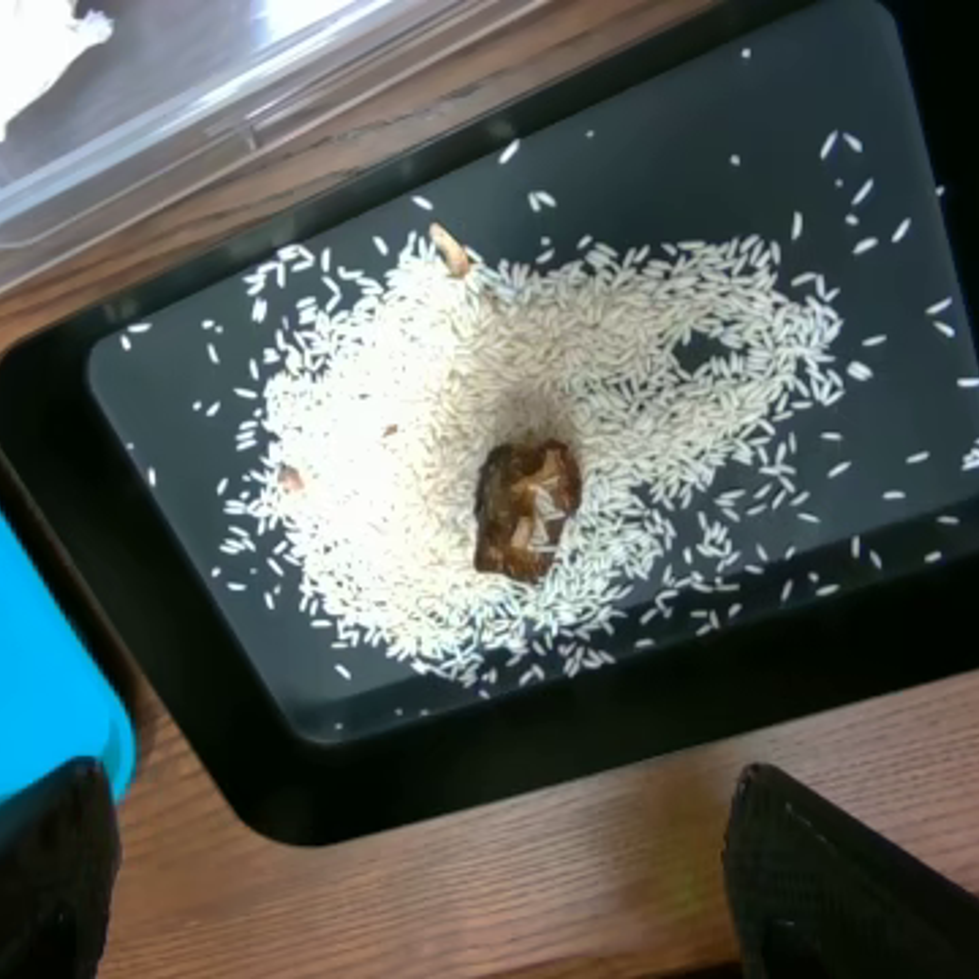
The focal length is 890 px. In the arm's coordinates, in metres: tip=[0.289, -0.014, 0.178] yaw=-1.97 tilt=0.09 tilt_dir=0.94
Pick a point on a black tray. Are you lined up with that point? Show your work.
Black tray: at (344, 760)
Going straight down, the gripper lands at: (476, 361)
Offset right in the image ≈ -0.044 m
Offset up in the image ≈ -0.150 m
Image right, in the arm's axes = (cos(yaw), sin(yaw)) = (cos(-1.97), sin(-1.97)) = (-0.389, -0.921)
Image up, in the arm's axes = (-sin(yaw), cos(yaw)) = (0.921, -0.389)
Move = offset right * image right + offset up * image up = -0.044 * (-0.389, -0.921) + (-0.150) * (0.921, -0.389) = (-0.121, 0.099) m
New position = tip + move = (0.289, -0.014) + (-0.121, 0.099) = (0.168, 0.085) m
Distance to move = sqrt((-0.121)^2 + 0.099^2) = 0.156 m
Lined up (within 0.02 m)? 0.156 >= 0.02, so no
